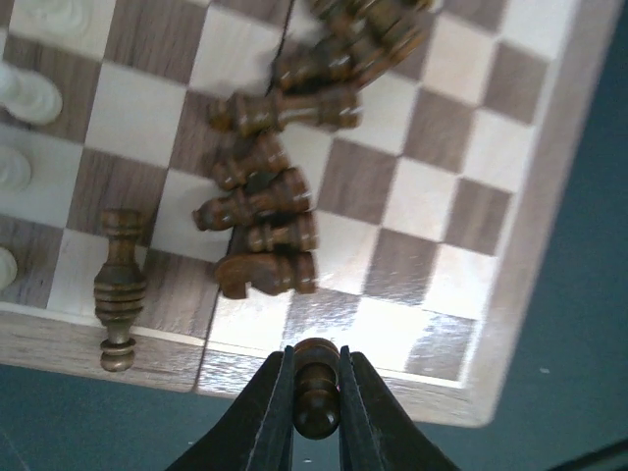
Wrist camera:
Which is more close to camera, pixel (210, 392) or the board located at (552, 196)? Pixel (210, 392)
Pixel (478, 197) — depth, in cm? 17.3 cm
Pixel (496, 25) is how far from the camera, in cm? 16.4 cm
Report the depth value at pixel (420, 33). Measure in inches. 5.6 in
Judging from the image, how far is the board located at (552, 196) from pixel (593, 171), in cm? 5.5 cm
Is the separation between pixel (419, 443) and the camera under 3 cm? No
